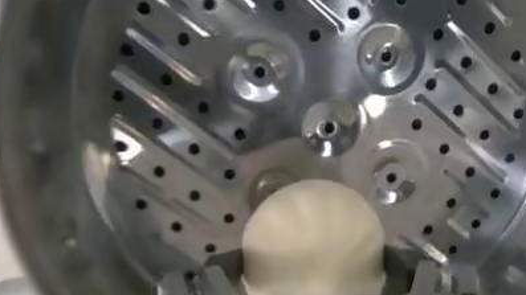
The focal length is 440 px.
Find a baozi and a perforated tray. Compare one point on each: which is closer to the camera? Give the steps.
Baozi: pixel (314, 238), depth ≈ 22.9 cm
Perforated tray: pixel (460, 114), depth ≈ 25.4 cm
Comparison: 22.9 < 25.4
Closer to the camera: baozi
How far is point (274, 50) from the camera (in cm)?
23.3
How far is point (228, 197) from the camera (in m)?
0.254
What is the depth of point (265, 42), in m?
0.231
